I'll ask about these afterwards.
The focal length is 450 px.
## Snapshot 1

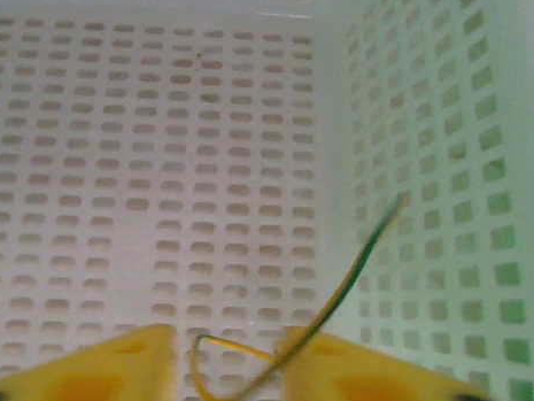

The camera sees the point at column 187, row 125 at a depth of 21.9 cm.
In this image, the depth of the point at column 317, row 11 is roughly 23.4 cm.
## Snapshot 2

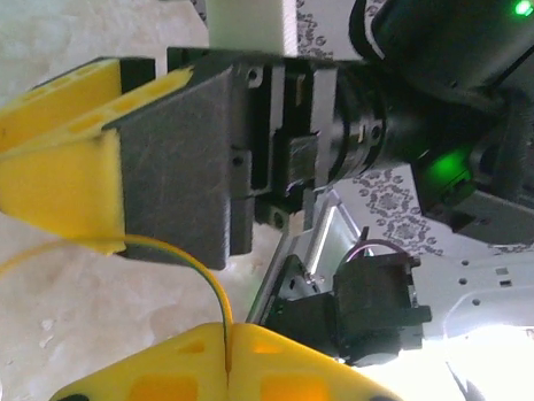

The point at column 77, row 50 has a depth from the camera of 36.8 cm.
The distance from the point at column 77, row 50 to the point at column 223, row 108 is 30.6 cm.
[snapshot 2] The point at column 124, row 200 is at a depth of 11.2 cm.
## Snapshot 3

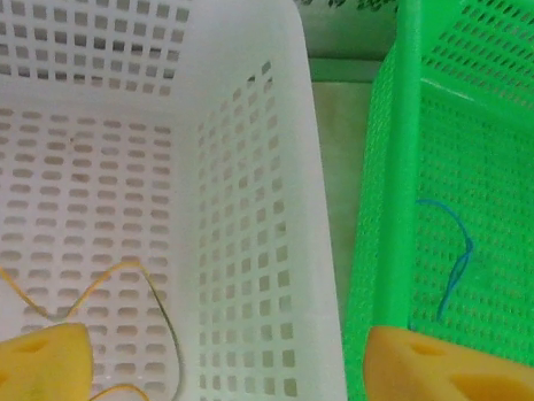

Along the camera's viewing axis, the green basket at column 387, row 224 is 21.4 cm out.
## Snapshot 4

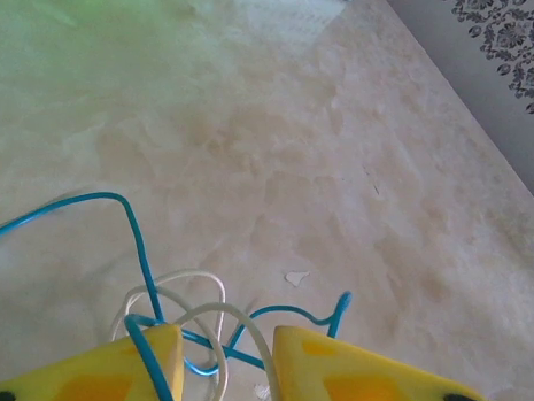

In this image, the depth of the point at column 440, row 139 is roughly 42.1 cm.
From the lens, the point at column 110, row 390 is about 7.1 cm away.
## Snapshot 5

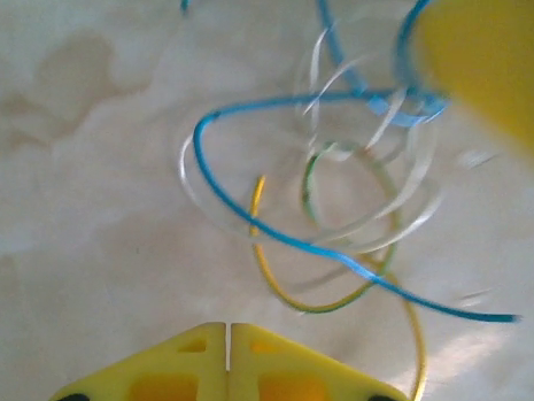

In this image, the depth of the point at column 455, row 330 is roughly 14.0 cm.
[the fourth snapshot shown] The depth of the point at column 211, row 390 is 14.4 cm.
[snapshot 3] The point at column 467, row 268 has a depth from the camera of 33.8 cm.
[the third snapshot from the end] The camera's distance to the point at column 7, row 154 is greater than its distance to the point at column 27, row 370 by 17.3 cm.
